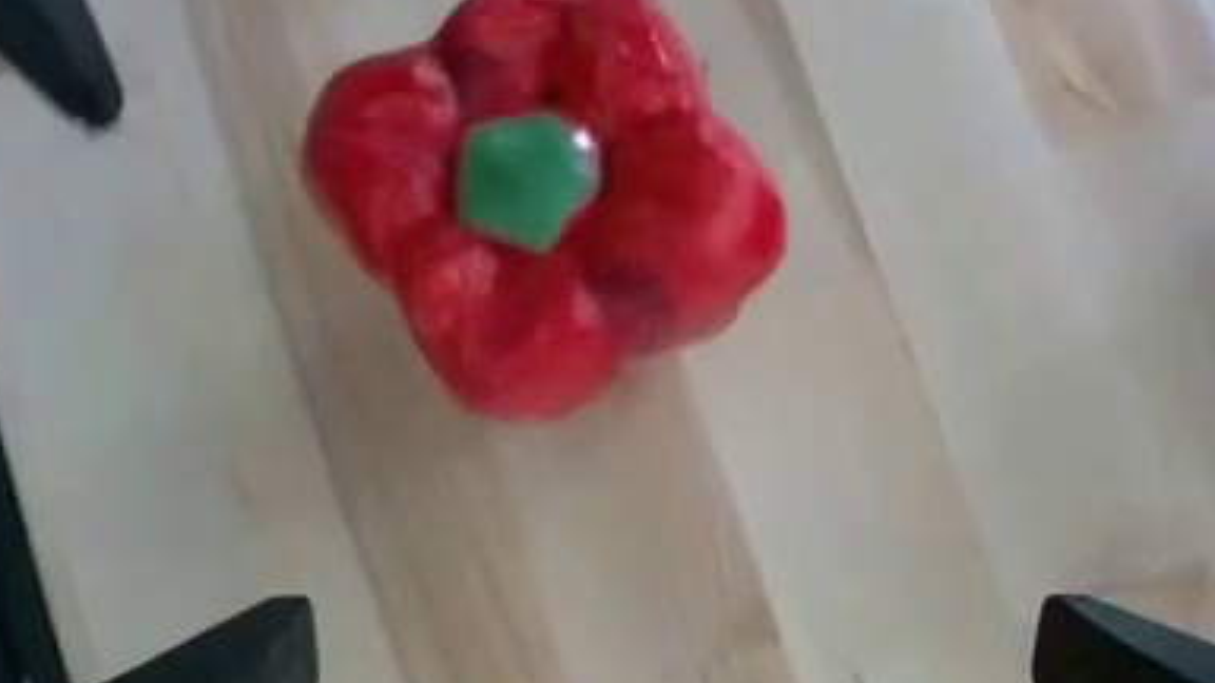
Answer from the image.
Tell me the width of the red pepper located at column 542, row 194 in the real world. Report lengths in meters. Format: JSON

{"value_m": 0.06}

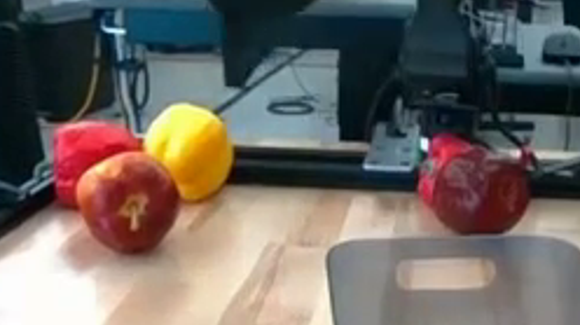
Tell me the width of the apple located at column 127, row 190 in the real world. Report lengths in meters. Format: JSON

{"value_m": 0.07}

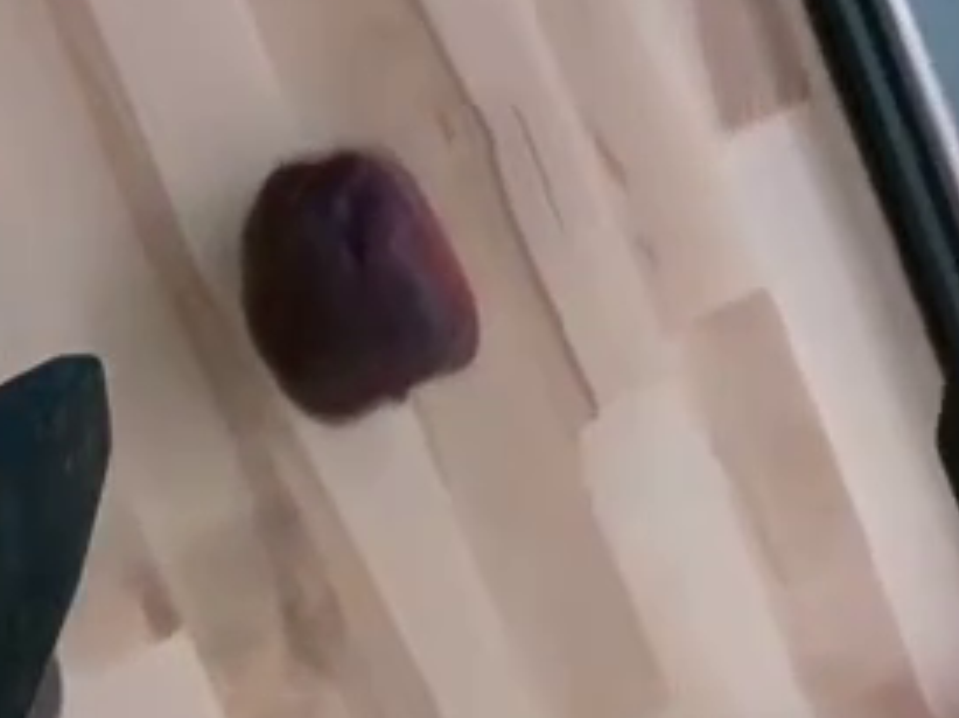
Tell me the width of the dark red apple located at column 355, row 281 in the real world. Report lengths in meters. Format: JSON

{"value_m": 0.06}

